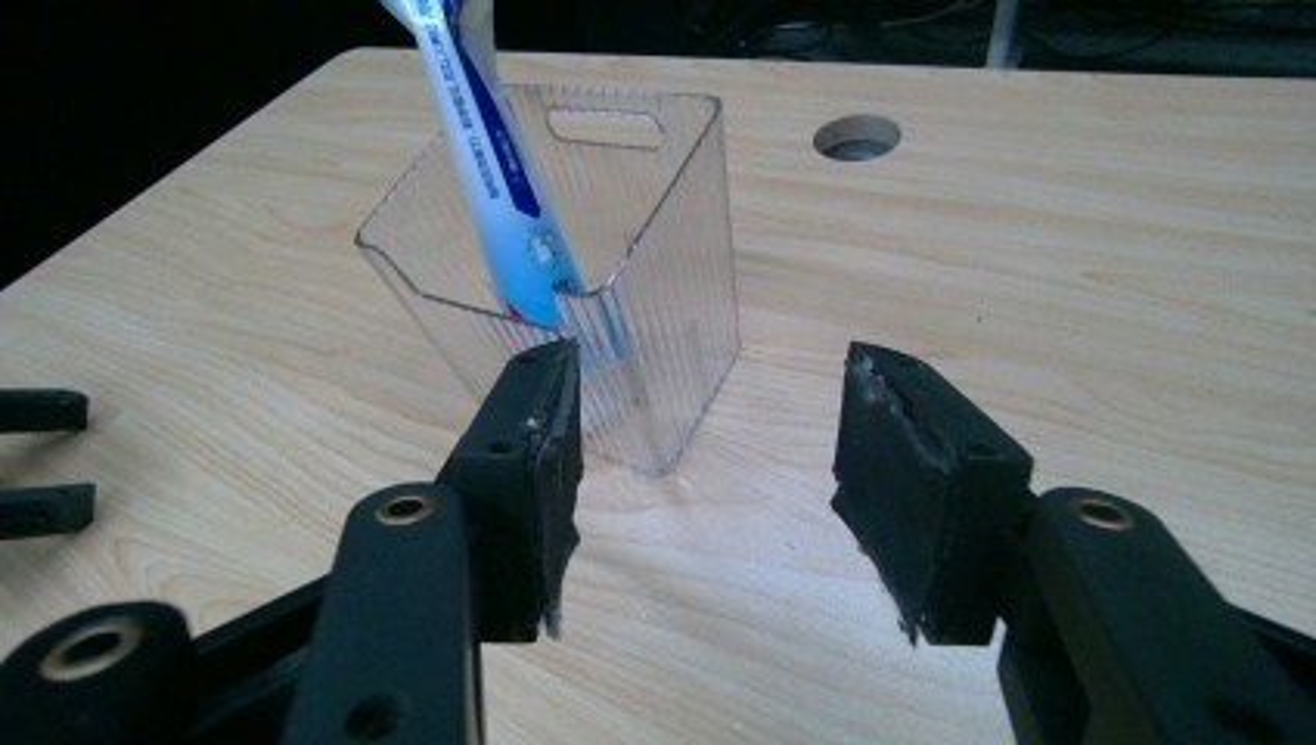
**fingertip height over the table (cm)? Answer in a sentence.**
I'd estimate 13.9 centimeters.

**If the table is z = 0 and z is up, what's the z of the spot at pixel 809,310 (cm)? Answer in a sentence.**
It's 0.0 centimeters up.

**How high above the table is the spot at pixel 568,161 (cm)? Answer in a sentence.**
It's 8.5 centimeters up.

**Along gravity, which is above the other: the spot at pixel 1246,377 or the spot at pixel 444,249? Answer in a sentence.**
The spot at pixel 444,249 is higher.

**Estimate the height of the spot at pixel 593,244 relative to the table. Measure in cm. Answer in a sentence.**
It's 4.6 centimeters up.

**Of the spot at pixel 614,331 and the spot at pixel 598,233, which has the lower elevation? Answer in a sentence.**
The spot at pixel 598,233 is lower.

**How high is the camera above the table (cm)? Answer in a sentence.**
It's 22.8 centimeters up.

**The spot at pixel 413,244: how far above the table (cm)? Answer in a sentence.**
Its height is 8.9 centimeters.

